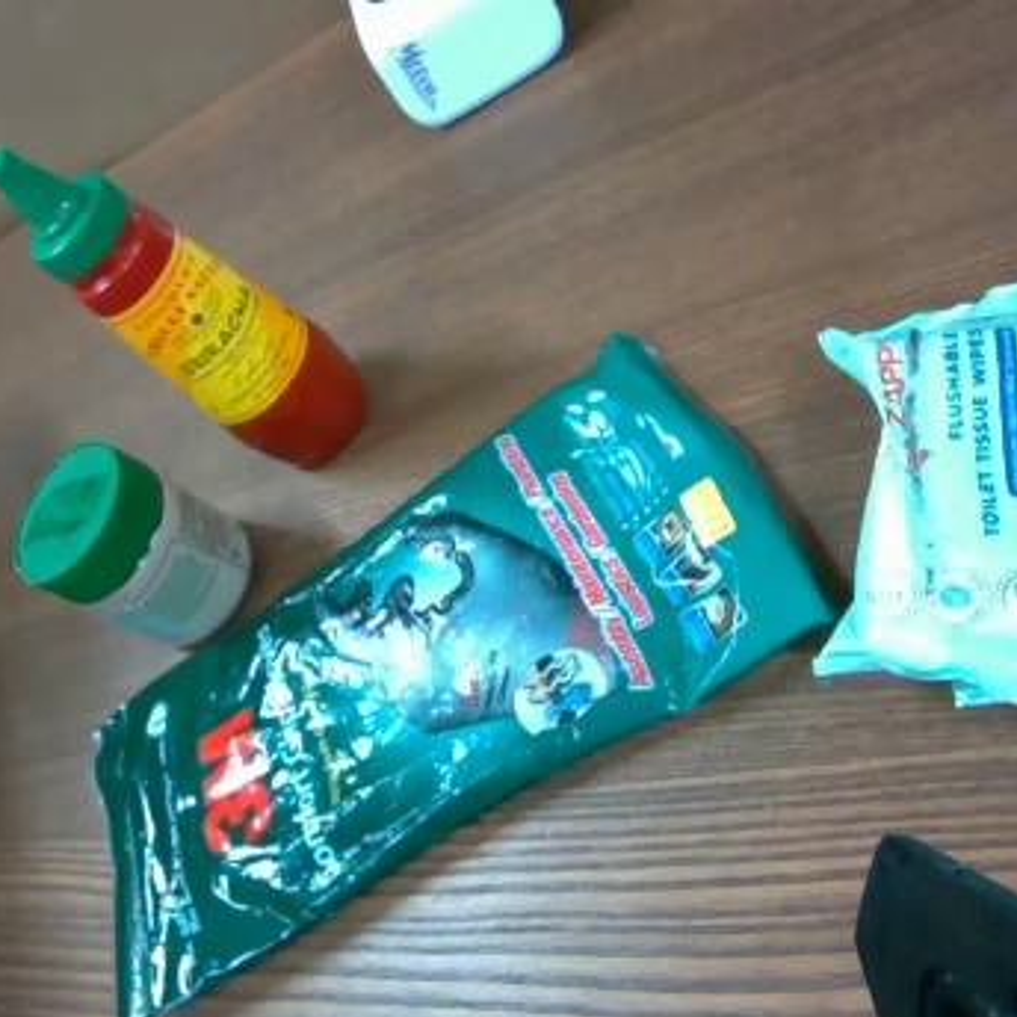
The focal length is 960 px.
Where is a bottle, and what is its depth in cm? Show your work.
Pixel: (261, 368)
Edge pixels: (132, 345), (206, 252)
Span in the image = sqrt((206 - 132)^2 + (345 - 252)^2) = 119 px
Real span: about 4.6 cm
Distance from the camera = focal length * real span / span in the image = 960 * 4.6 / 119 = 37.1 cm
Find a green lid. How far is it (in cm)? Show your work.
Pixel: (96, 507)
Edge pixels: (56, 593), (124, 455)
Span in the image = sqrt((124 - 56)^2 + (593 - 455)^2) = 154 px
Real span: about 6.1 cm
Distance from the camera = focal length * real span / span in the image = 960 * 6.1 / 154 = 38.0 cm
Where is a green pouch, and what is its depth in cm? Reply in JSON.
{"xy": [580, 580], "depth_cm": 32.0}
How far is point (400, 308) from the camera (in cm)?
45.9
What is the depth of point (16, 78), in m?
0.672
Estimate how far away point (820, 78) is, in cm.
36.9
